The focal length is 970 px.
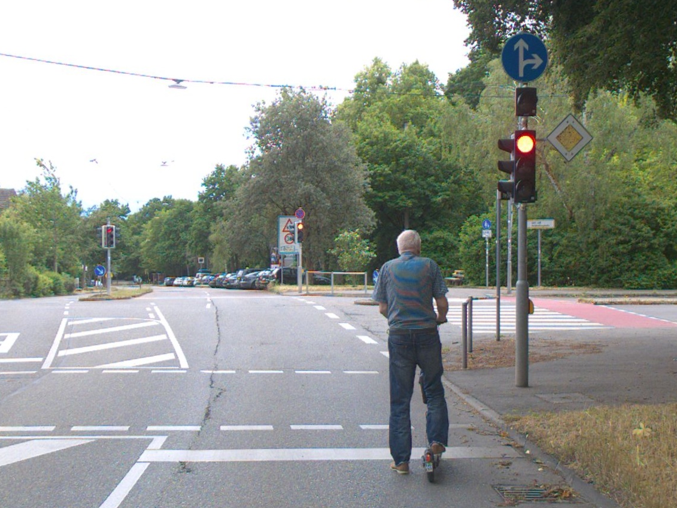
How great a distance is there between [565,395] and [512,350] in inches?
251

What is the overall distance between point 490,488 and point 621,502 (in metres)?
1.10

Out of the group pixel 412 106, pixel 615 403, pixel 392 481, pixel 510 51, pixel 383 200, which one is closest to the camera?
pixel 392 481

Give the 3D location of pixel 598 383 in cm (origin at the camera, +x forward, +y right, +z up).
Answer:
(1219, 330, -157)

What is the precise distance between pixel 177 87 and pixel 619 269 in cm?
2316

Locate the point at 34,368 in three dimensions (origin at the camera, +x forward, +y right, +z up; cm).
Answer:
(1431, -449, -162)

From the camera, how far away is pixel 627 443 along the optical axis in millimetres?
6975

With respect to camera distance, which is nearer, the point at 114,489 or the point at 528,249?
the point at 114,489

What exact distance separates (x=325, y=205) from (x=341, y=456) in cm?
4287

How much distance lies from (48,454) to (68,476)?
0.85 m

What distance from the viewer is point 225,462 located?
772cm

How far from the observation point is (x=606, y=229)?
139 ft

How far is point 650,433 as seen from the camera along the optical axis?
7365 mm

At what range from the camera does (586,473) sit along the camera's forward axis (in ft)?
22.8

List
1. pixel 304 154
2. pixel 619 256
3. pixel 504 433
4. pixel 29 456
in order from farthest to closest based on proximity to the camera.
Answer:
pixel 304 154 → pixel 619 256 → pixel 504 433 → pixel 29 456

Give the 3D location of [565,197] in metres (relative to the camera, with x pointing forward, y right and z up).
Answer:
(43.98, 10.37, 2.43)

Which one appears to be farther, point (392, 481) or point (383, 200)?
point (383, 200)

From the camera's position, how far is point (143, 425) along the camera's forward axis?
9.48m

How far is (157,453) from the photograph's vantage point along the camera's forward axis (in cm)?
809

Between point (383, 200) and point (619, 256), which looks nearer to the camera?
point (619, 256)

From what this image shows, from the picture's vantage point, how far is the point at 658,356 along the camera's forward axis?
15.5 metres

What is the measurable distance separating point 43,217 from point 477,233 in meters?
29.0

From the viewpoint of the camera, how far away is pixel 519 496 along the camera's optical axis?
6801mm
